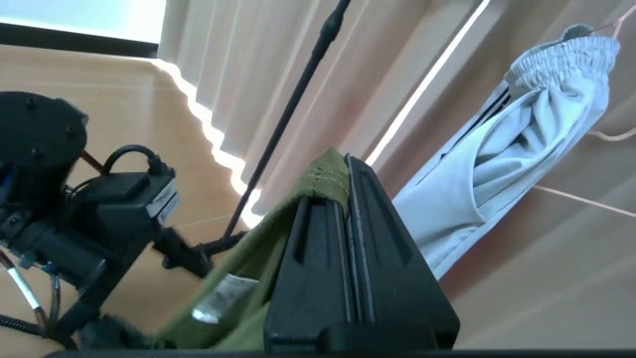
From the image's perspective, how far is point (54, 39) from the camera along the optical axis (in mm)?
1413

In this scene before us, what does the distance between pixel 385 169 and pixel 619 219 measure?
0.414 m

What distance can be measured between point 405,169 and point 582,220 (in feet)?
1.088

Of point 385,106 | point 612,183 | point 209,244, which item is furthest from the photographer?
point 209,244

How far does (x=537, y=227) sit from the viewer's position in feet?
1.992

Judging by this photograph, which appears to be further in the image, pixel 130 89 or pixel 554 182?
pixel 130 89

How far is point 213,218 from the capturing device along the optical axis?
1.106 meters

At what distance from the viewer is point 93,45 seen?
1.508 metres

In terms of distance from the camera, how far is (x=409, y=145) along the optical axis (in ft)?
2.261

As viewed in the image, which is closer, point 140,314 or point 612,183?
point 612,183

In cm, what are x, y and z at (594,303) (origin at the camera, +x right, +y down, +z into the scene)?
(49.4, 21.9, 56.8)

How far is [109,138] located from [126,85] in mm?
354

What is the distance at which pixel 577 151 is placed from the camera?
0.541 meters

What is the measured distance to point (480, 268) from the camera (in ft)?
2.287

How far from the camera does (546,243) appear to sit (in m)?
0.602

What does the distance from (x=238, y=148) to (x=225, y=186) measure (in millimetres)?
155

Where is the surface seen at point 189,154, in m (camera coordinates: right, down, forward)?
(-0.503, -0.102, 1.260)

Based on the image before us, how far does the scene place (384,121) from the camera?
2.466 feet

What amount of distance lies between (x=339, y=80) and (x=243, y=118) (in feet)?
1.507

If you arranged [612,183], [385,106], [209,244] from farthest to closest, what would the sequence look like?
[209,244]
[385,106]
[612,183]

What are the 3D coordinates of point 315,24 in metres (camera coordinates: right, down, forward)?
(-0.005, -0.396, 0.813)

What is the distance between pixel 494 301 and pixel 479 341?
0.117 metres

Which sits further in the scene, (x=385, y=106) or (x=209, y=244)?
(x=209, y=244)
